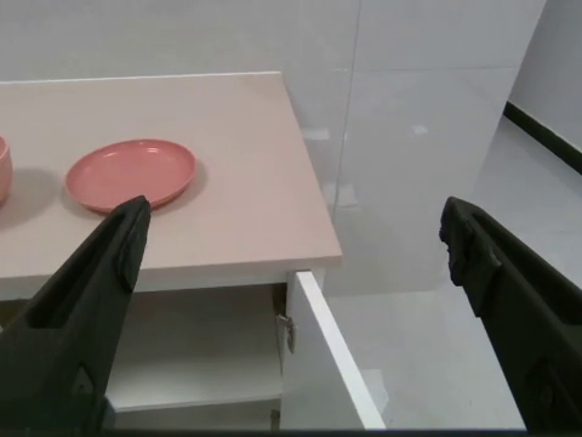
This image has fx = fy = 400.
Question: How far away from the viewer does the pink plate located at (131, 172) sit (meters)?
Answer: Around 0.536 meters

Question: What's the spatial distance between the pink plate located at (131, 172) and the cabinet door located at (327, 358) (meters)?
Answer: Around 0.361 meters

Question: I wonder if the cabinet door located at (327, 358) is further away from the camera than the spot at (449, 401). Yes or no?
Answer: No

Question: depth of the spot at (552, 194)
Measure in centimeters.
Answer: Around 174.5 centimeters

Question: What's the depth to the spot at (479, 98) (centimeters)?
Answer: Around 100.0 centimeters

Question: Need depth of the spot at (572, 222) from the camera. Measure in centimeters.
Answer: Around 161.7 centimeters

